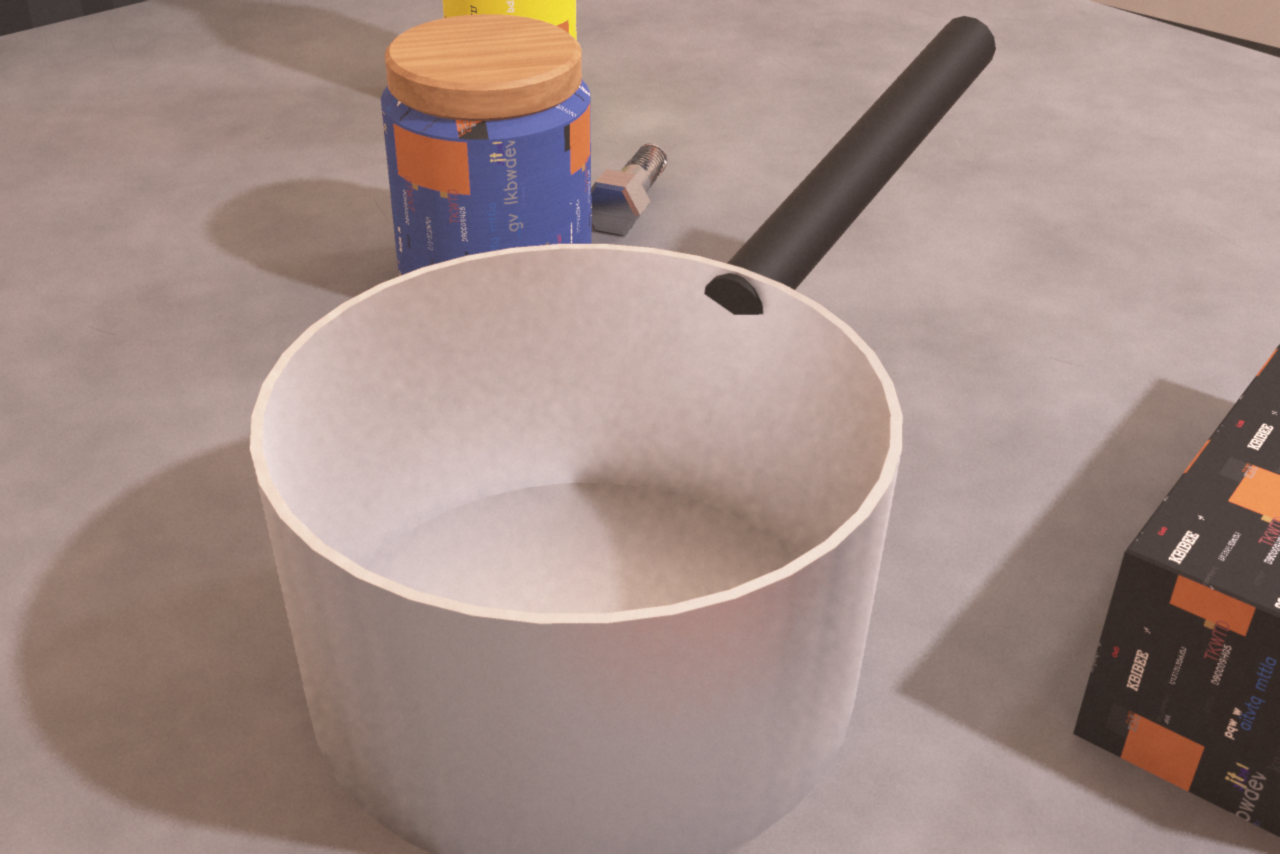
Estimate depth: the bolt at <626, 191>. [cm] Leave out the unit.
63.0

What distance is there between the pot at <595, 501> and the jar at <486, 138>? [cm] Leave out the unit.
14.7

what depth is the jar at <486, 138> at
[cm] Leave out the unit.
52.7

The pot at <595, 501> or the spot at pixel <1127, 80>, farther from camera?
spot at pixel <1127, 80>

Give me the range from the camera to the spot at pixel <1256, 806>. [cm] Leave out the unit.
37.6

Find which of the spot at pixel <153, 299> and the spot at pixel <526, 682> lies farther from the camera.
spot at pixel <153, 299>

Estimate the real-world distance between the spot at pixel <637, 349> and the bolt at <626, 191>. [cm] Leave out the unit.
19.0

Looking from the camera, how much further away is the spot at pixel <769, 60> than the spot at pixel <637, 349>? [cm] Leave out the unit.
36.0

